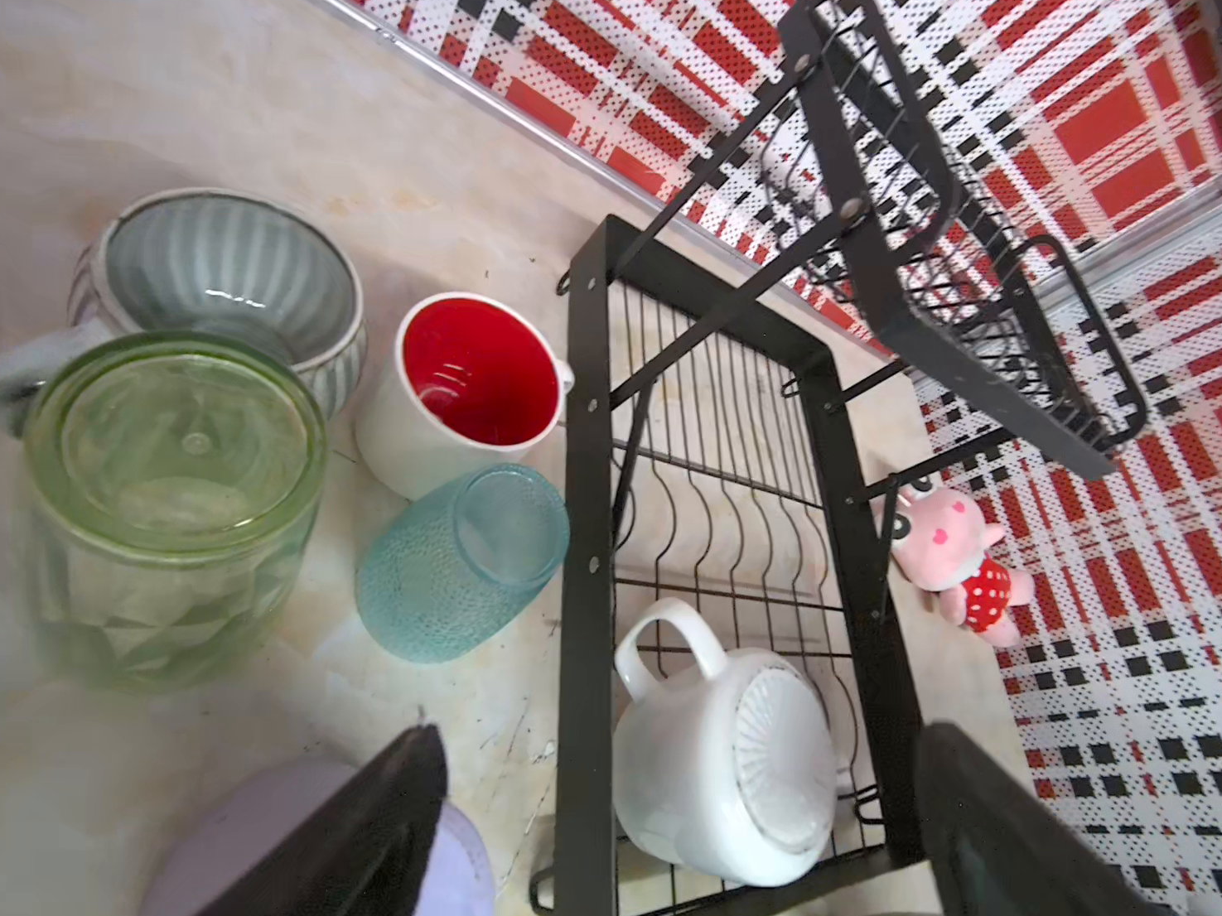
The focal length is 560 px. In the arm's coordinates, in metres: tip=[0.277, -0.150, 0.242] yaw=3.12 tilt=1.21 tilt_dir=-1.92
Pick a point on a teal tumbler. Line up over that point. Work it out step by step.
Teal tumbler: pixel (466, 556)
Where the gripper would land: (328, 822)
Error right in the picture ≈ 0.000 m
Error up in the picture ≈ 0.079 m
Picture right, in the arm's axes = (cos(yaw), sin(yaw)) = (cos(3.12), sin(3.12)) = (-1.000, 0.022)
Picture up, in the arm's axes = (-sin(yaw), cos(yaw)) = (-0.022, -1.000)
Move = error right · picture right + error up · picture up = 0.000 · (-1.000, 0.022) + 0.079 · (-0.022, -1.000) = (-0.002, -0.079) m
New position = tip + move = (0.277, -0.150) + (-0.002, -0.079) = (0.275, -0.229) m
Length of the move = √((-0.002)² + (-0.079)²) = 0.079 m
Lined up before moving (within 0.02 m)? 0.079 ≥ 0.02, so no
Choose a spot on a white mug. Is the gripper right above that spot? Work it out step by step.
White mug: pixel (721, 736)
Where the gripper would land: (328, 822)
Error right in the picture ≈ 0.119 m
Error up in the picture ≈ 0.029 m
Picture right, in the arm's axes = (cos(yaw), sin(yaw)) = (cos(3.12), sin(3.12)) = (-1.000, 0.022)
Picture up, in the arm's axes = (-sin(yaw), cos(yaw)) = (-0.022, -1.000)
Move = error right · picture right + error up · picture up = 0.119 · (-1.000, 0.022) + 0.029 · (-0.022, -1.000) = (-0.120, -0.026) m
New position = tip + move = (0.277, -0.150) + (-0.120, -0.026) = (0.157, -0.176) m
Length of the move = √((-0.120)² + (-0.026)²) = 0.123 m
Lined up (within 0.02 m)? 0.123 ≥ 0.02, so no
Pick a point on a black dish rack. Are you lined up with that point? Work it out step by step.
Black dish rack: pixel (721, 512)
Where the gripper would land: (328, 822)
Error right in the picture ≈ 0.212 m
Error up in the picture ≈ 0.200 m
Picture right, in the arm's axes = (cos(yaw), sin(yaw)) = (cos(3.12), sin(3.12)) = (-1.000, 0.022)
Picture up, in the arm's axes = (-sin(yaw), cos(yaw)) = (-0.022, -1.000)
Move = error right · picture right + error up · picture up = 0.212 · (-1.000, 0.022) + 0.200 · (-0.022, -1.000) = (-0.216, -0.195) m
New position = tip + move = (0.277, -0.150) + (-0.216, -0.195) = (0.061, -0.345) m
Length of the move = √((-0.216)² + (-0.195)²) = 0.291 m
Lined up (within 0.02 m)? 0.291 ≥ 0.02, so no
